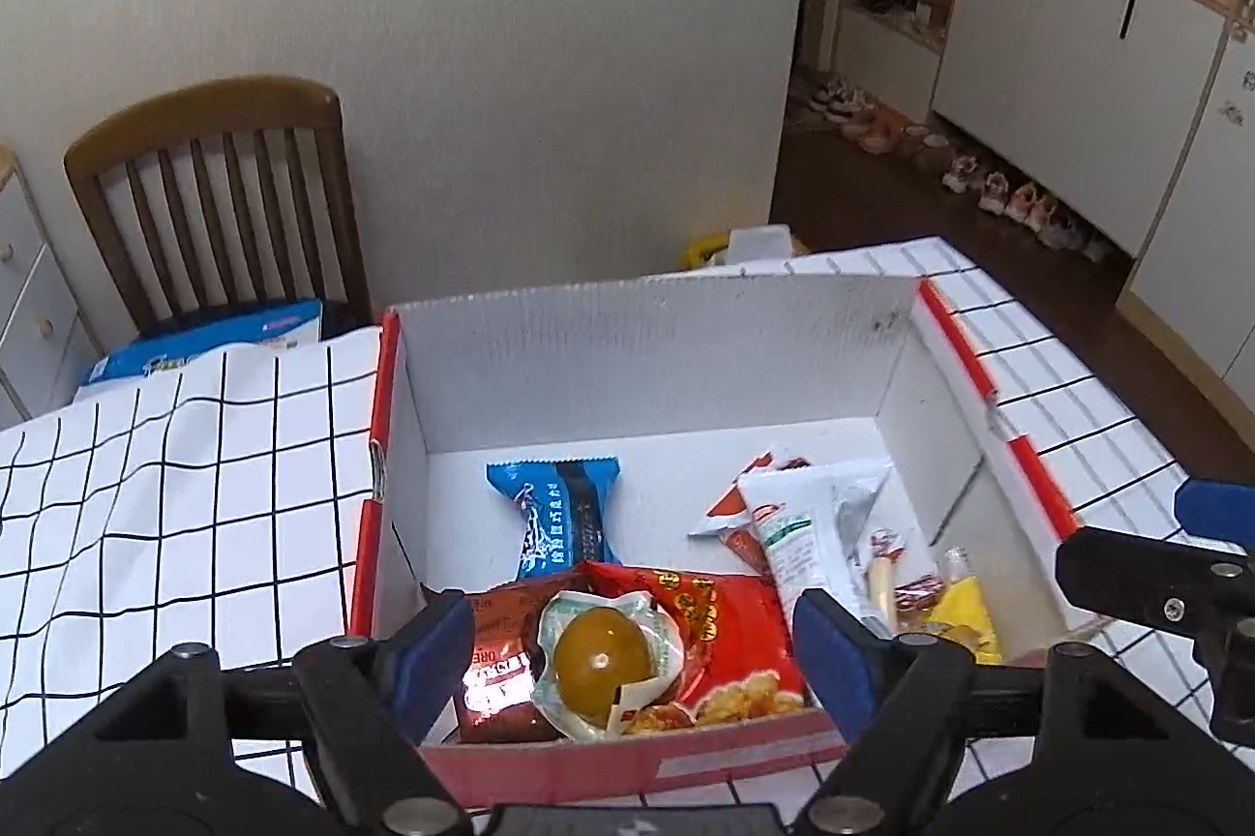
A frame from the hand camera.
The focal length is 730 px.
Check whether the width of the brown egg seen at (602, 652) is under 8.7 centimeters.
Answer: yes
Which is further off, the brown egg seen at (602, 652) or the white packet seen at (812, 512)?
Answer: white packet
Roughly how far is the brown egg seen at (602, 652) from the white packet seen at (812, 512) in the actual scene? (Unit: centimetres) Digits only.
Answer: 11.0
